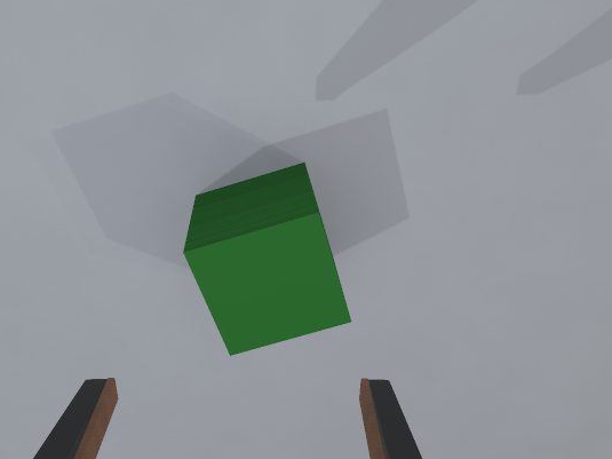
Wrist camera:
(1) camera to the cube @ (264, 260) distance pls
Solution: Depth: 19.0cm.
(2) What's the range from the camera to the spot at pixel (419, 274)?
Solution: I'd estimate 26.1cm.
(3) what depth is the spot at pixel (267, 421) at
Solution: I'd say 29.8cm.
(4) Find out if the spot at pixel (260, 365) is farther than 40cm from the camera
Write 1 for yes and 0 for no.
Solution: 0
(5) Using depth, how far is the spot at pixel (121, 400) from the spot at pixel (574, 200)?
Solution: 25.0cm
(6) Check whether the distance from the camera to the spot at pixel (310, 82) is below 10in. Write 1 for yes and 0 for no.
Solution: 1
